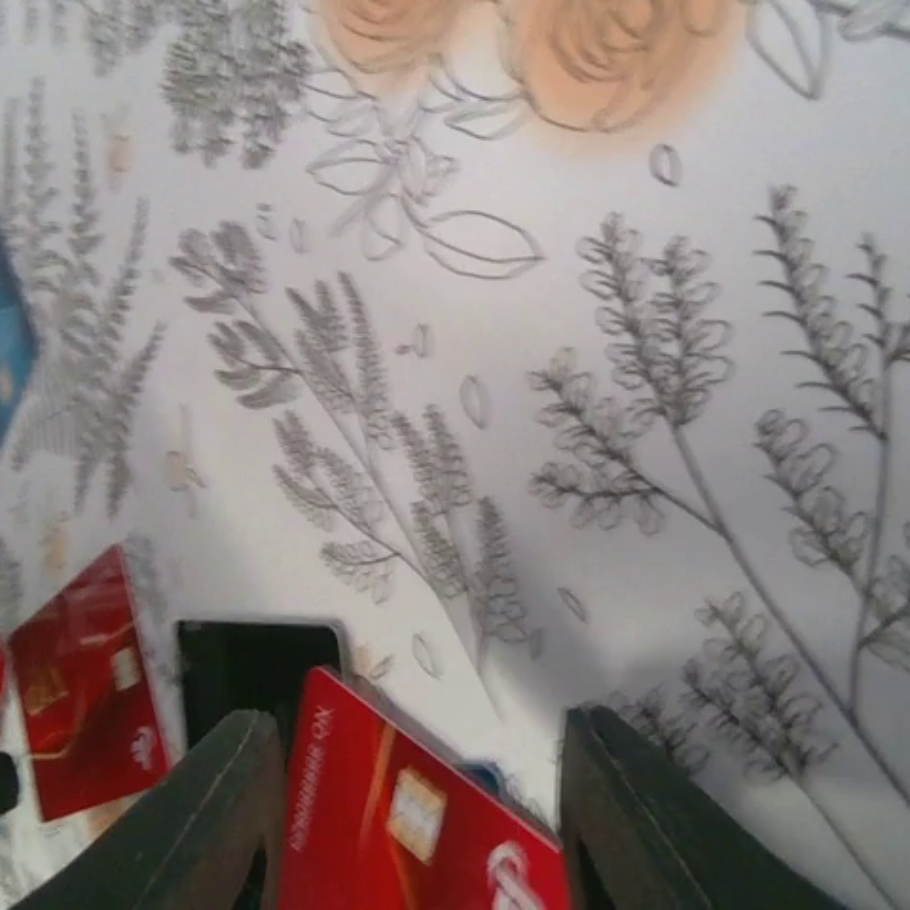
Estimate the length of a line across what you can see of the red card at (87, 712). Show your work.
Real size ≈ 5.3 cm
Edge pixels: (61, 591), (107, 800)
Apparent size = √((107 - 61)² + (800 - 591)²) = 214 px
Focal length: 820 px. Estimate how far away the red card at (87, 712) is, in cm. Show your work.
Distance from the camera = focal length · real size / apparent size = 820 · 5.3 / 214 = 20.3 cm
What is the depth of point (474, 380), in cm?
10.9
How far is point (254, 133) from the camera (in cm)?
14.3
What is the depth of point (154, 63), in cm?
16.7
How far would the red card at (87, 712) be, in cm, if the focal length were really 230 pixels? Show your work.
Distance from the camera = focal length · real size / apparent size = 230 · 5.3 / 214 = 5.7 cm
